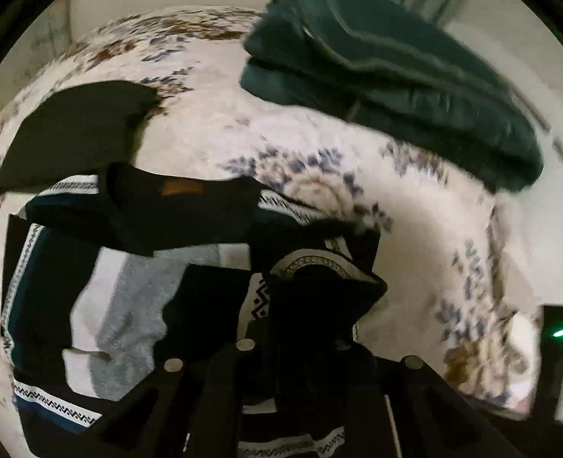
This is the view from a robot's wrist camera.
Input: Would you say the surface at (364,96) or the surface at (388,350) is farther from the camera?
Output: As for the surface at (364,96) and the surface at (388,350), the farther away is the surface at (364,96).
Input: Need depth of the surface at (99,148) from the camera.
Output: The depth at the surface at (99,148) is 22.0cm.
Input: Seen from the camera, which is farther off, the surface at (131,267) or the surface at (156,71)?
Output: Given the surface at (131,267) and the surface at (156,71), the farther one from the lens is the surface at (156,71).
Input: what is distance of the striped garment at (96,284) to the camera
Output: The estimated depth of the striped garment at (96,284) from the camera is 17.8cm.
